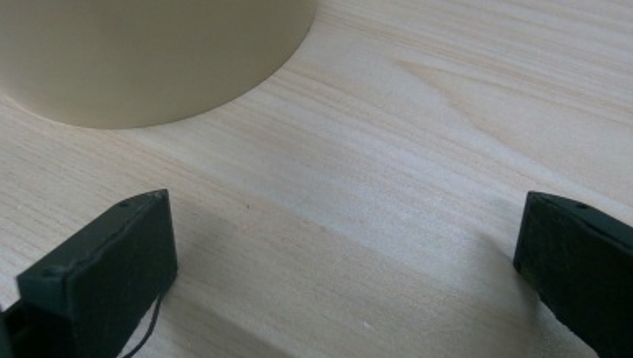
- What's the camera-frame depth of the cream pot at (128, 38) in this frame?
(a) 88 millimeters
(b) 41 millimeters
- (a) 88 millimeters
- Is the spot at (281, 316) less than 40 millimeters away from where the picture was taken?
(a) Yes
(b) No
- (b) No
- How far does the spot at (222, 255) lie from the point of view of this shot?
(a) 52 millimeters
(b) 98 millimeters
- (b) 98 millimeters
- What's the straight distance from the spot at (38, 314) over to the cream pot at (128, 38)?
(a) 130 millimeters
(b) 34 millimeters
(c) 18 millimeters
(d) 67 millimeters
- (d) 67 millimeters
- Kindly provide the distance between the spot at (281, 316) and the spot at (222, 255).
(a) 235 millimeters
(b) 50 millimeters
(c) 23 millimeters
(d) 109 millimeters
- (c) 23 millimeters
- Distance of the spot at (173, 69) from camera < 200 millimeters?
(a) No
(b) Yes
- (b) Yes
